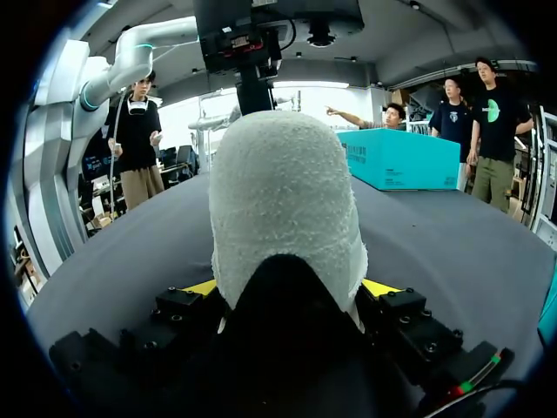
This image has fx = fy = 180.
Tell me the distance from the camera to the point at (349, 70).
3.50 meters
Quick one: depth of the point at (418, 107)?
2.50 meters
Please tell me the depth of the point at (432, 160) as seen from the camera.
0.35 meters
The point at (362, 82) closer than 2 meters to the lens? Write 1 for yes and 0 for no.
0
Now find how far the point at (418, 107) is from the point at (349, 70).
2.17 meters
